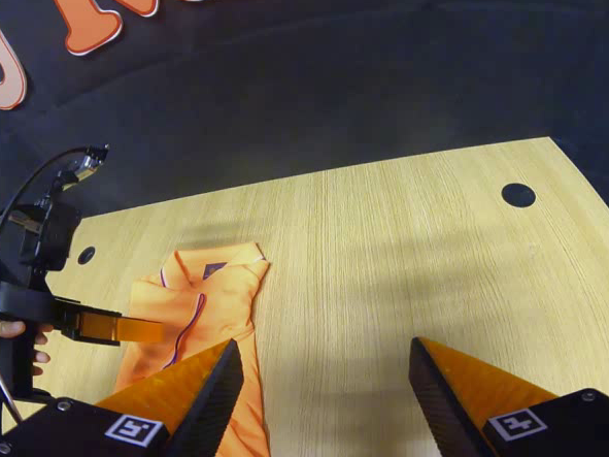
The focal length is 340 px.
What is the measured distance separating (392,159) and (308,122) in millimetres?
171

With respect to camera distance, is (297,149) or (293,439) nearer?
(293,439)

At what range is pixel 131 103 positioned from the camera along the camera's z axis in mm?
457

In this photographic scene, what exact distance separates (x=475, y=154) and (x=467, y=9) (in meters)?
0.289

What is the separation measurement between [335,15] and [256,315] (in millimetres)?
442

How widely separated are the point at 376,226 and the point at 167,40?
1.395 feet

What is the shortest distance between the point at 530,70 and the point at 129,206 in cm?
85.8

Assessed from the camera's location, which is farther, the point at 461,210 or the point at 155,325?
the point at 461,210

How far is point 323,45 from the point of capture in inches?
14.34

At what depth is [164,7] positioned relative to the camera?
307mm

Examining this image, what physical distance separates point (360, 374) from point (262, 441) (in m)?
0.138

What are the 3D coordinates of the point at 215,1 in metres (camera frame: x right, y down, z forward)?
(-0.114, -0.314, 0.305)

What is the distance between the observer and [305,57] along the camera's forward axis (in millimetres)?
383

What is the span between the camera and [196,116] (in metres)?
0.484

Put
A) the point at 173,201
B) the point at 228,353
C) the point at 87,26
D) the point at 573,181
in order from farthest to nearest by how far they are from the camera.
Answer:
the point at 173,201
the point at 573,181
the point at 87,26
the point at 228,353

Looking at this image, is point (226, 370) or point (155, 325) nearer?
point (226, 370)

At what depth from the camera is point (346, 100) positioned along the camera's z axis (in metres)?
0.446

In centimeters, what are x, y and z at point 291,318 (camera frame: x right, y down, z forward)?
(-1.7, 12.7, 39.8)

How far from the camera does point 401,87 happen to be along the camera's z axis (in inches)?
16.31

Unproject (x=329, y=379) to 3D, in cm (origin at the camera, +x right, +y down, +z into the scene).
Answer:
(2.5, 18.7, 32.7)

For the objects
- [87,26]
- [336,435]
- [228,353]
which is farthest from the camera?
[87,26]

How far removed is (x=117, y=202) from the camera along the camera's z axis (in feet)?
2.308

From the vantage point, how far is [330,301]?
0.400 m
